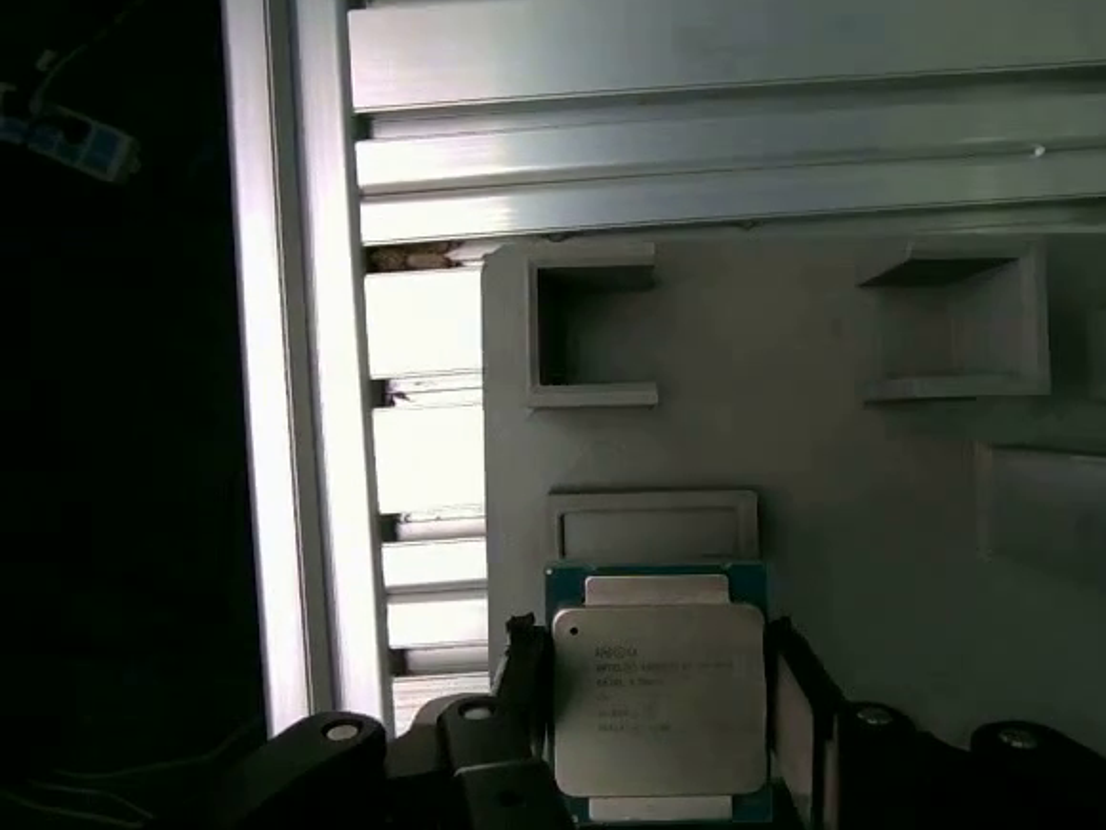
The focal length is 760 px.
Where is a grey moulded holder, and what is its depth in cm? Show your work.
Location: (956, 308)
Opposite edges: (862, 322), (1045, 315)
Size in pixels = sqrt((1045 - 862)^2 + (322 - 315)^2) = 183 px
Real size: about 4.9 cm
Depth = focal length * real size / size in pixels = 760 * 4.9 / 183 = 20.3 cm
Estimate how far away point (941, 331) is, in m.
0.215
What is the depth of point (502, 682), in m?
0.128
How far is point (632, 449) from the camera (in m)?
0.217
